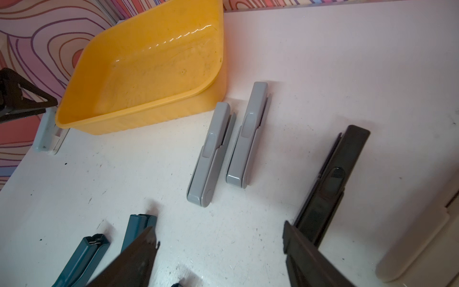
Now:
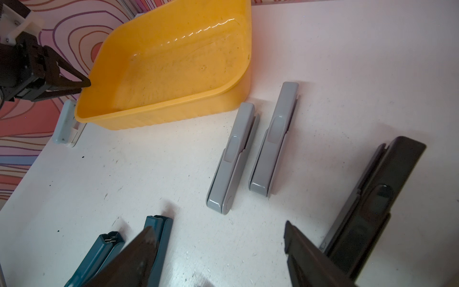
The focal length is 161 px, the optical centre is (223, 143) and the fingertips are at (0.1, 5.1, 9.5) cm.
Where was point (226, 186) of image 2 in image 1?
[204, 180]
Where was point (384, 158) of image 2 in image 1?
[338, 145]
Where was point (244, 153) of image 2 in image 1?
[221, 149]
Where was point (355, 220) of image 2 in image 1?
[315, 200]
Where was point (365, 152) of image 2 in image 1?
[326, 141]
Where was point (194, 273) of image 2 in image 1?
[177, 265]
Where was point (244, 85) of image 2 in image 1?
[220, 86]
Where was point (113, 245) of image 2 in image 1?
[98, 246]
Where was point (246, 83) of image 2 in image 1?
[221, 84]
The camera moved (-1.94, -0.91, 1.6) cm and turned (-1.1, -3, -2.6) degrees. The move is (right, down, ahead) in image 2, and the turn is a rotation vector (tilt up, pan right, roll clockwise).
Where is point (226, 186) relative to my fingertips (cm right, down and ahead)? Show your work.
In image 1: (204, 180)
Lens distortion: small
Without the rotation = (204, 180) rotated by (1.1, 3, 2.6) degrees = (211, 176)
Disparity in x = 211 - 226 = -15 px
Pixels from centre = 211 - 223 = -12 px
Depth = (focal length × move right - pixels from centre × move ahead) / disparity = (161 × (-1.94) - (-12) × 1.6) / (-15) = (-312.34 - (-19.2)) / (-15) = -293.14 / (-15) = 19.5 cm
Right of the camera ≈ 0.3 cm
Down from the camera ≈ 4.9 cm
Offset = (right, down, depth) - fingertips = (0.3, 4.9, 19.5) - (0.1, 5.1, 9.5) = (0.2, -0.2, 10.0) cm
If I closed now, would that point be between the fingertips? no
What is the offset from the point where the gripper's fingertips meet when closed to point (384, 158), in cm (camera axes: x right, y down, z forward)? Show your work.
In image 1: (338, 145)
Lens distortion: small
Without the rotation = (338, 145) rotated by (1.1, 3, 2.6) degrees = (351, 148)
Disparity in x = 351 - 384 = -33 px
Pixels from centre = 351 - 223 = 128 px
Depth = (focal length × move right - pixels from centre × move ahead) / disparity = (161 × (-1.94) - 128 × 1.6) / (-33) = (-312.34 - 204.8) / (-33) = -517.14 / (-33) = 15.7 cm
Right of the camera = (x - centre x) × depth / focal length = (384 - 223) × 15.7 / 161 = 15.7 cm
Down from the camera = (y - centre y) × depth / focal length = (158 - 143) × 15.7 / 161 = 1.5 cm
Offset = (right, down, depth) - fingertips = (15.7, 1.5, 15.7) - (0.1, 5.1, 9.5) = (15.6, -3.6, 6.2) cm
If I closed now, would that point be between the fingertips? no
